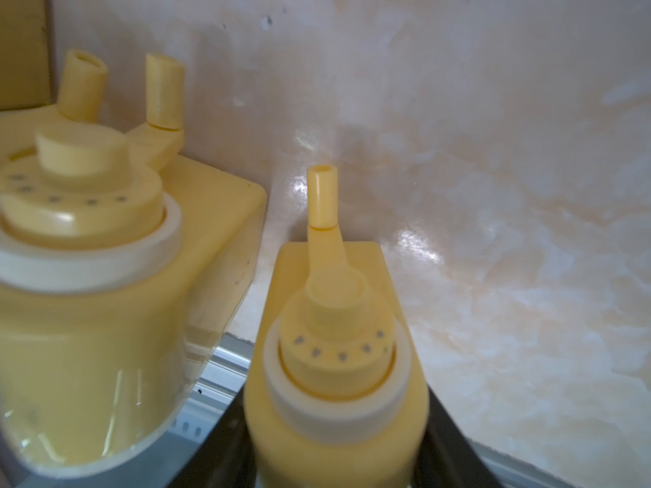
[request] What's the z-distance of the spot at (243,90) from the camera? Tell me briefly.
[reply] Depth: 104 millimeters.
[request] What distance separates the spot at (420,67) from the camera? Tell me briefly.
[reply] Around 92 millimeters.
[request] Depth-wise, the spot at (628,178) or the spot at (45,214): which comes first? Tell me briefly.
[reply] That's the spot at (45,214).
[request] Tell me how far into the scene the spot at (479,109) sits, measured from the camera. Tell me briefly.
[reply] 95 millimeters or so.
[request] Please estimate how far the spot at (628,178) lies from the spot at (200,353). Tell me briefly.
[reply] Somewhere around 165 millimeters.
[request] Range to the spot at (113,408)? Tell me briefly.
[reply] The spot at (113,408) sits about 67 millimeters away.
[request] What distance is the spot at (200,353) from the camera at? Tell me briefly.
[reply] It's about 94 millimeters away.
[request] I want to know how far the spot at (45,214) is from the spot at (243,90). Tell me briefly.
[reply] That's roughly 76 millimeters.
